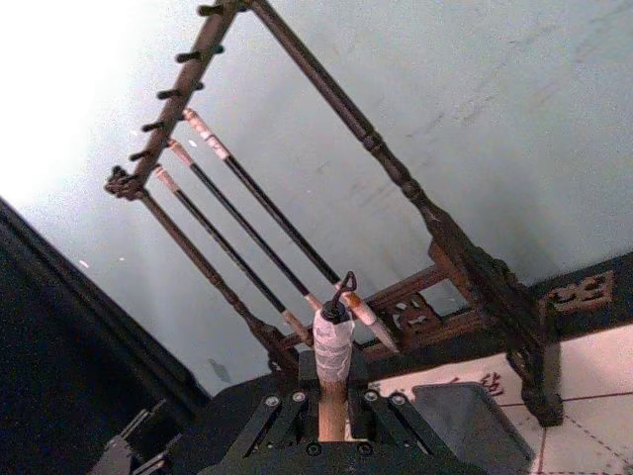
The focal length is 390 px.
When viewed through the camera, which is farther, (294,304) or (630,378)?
(294,304)

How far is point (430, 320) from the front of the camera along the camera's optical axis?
0.308 meters

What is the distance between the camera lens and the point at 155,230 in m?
0.692

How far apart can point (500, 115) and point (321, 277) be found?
0.294 m

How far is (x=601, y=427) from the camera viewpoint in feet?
0.707

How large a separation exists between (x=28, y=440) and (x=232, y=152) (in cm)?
80.7

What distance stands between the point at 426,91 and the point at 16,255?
1.038 metres

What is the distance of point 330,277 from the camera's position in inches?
12.57

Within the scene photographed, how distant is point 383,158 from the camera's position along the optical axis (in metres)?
0.257

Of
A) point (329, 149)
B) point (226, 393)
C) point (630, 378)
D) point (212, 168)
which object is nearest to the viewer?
point (630, 378)

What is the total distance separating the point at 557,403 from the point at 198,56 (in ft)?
1.113

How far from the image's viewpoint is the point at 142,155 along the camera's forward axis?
369 millimetres

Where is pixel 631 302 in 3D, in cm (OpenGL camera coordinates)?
(22.1, -4.5, -26.9)

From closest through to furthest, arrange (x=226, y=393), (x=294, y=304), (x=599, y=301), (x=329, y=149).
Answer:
(x=599, y=301) → (x=329, y=149) → (x=294, y=304) → (x=226, y=393)

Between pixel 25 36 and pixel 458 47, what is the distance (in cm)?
62.4

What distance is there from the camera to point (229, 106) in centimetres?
44.8

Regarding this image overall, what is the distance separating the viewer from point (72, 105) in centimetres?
60.9

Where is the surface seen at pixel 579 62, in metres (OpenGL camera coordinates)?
(0.185, 0.122, -0.269)

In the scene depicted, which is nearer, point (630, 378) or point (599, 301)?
point (630, 378)

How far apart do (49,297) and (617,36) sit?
112.0cm

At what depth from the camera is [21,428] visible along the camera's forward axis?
0.820 m

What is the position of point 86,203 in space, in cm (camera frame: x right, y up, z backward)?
(-45.1, 6.8, -76.7)

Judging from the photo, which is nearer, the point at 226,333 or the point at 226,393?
the point at 226,333
